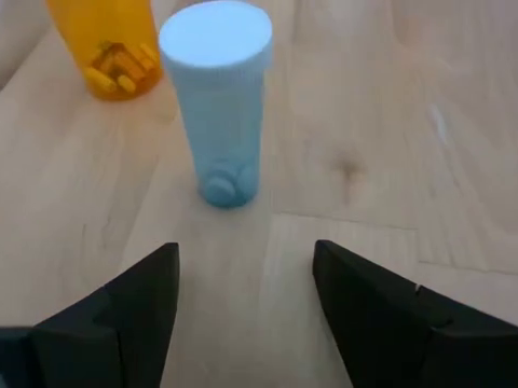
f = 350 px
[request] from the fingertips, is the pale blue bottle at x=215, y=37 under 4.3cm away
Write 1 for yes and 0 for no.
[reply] 0
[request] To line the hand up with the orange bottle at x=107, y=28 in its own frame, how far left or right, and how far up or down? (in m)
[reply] It's 0.051m to the left and 0.069m up.
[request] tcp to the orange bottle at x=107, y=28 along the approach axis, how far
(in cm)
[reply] It's 5.1cm.
